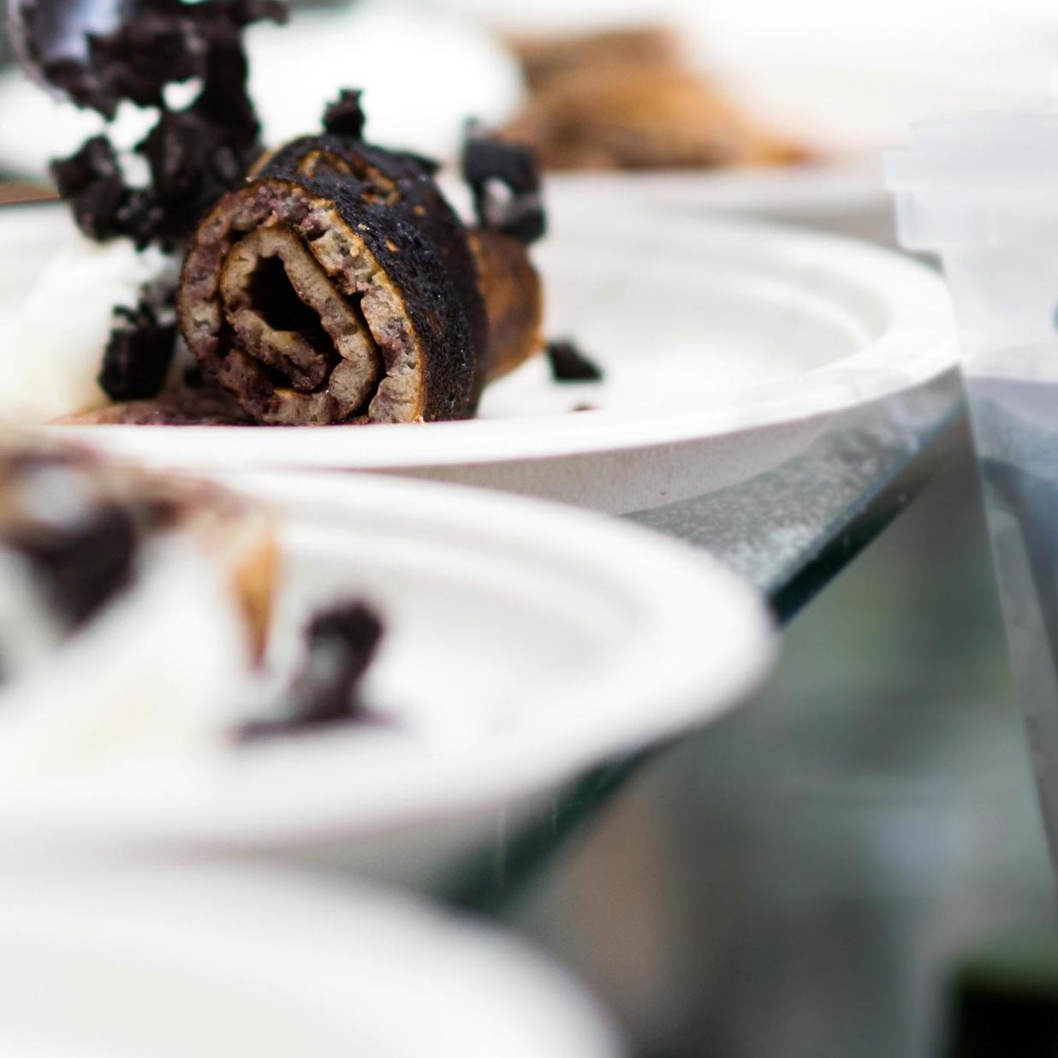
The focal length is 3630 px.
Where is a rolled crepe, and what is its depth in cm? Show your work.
Position in the image: (338, 290)
Edge pixels: (199, 229), (486, 358)
Size in the image = sqrt((486 - 199)^2 + (358 - 229)^2) = 315 px
Physical size ≈ 4.2 cm
Distance = focal length * physical size / size in the image = 3630 * 4.2 / 315 = 48.4 cm
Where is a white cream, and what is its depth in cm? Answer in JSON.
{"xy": [56, 705], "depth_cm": 35.1}
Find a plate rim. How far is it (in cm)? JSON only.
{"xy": [507, 774], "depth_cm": 31.8}
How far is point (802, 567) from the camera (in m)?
0.478
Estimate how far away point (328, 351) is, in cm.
48.6
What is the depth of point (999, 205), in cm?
40.6
